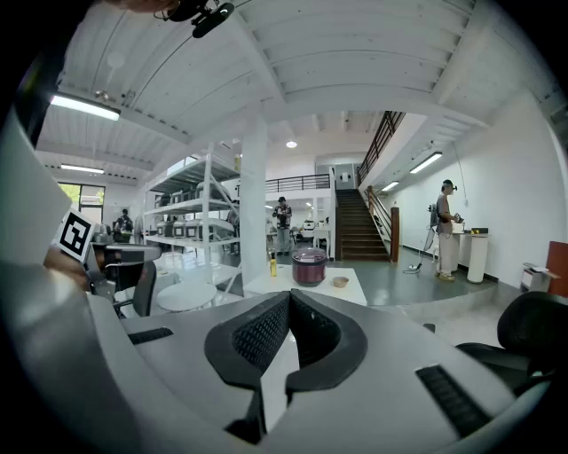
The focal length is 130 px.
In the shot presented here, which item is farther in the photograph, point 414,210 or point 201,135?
point 414,210

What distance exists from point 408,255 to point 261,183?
408.0cm

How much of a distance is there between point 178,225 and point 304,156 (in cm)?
761.3

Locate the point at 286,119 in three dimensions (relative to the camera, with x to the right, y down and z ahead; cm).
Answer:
(-7.1, -148.0, 156.8)

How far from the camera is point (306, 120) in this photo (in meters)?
5.842

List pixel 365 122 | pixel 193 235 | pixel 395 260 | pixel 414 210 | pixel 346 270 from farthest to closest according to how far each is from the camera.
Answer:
pixel 365 122 → pixel 414 210 → pixel 395 260 → pixel 193 235 → pixel 346 270

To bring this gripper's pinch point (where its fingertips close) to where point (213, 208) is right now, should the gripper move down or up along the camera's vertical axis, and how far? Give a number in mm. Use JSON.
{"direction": "up", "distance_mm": 288}

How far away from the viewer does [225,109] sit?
58.69 inches

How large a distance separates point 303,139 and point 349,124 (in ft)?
8.941

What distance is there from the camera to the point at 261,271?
1590 millimetres

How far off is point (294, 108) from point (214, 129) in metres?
1.316

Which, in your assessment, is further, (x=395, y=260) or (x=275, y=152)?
(x=275, y=152)

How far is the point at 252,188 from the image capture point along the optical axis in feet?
4.764

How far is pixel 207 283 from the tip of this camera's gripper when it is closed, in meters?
1.335

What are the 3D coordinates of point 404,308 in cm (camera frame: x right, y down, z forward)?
(128.4, 93.9, 110.4)

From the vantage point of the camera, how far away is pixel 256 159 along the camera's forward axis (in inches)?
58.01

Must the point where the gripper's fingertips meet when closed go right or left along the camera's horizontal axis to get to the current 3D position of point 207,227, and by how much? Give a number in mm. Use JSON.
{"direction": "left", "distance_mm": 749}

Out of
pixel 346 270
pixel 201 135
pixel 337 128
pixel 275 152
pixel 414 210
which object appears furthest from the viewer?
pixel 275 152

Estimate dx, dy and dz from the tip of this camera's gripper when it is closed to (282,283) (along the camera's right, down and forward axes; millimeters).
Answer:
(-57, 376, 843)

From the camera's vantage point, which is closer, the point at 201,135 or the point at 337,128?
the point at 201,135

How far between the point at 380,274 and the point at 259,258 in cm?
215.0

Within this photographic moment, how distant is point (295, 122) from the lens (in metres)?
6.026

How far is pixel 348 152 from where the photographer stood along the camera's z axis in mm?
6893

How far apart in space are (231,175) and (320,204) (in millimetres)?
6324

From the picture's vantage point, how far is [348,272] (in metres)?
1.126

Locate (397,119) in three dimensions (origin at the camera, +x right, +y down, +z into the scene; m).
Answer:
(2.291, -2.313, 1.965)

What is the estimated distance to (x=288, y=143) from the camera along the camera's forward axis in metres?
6.196
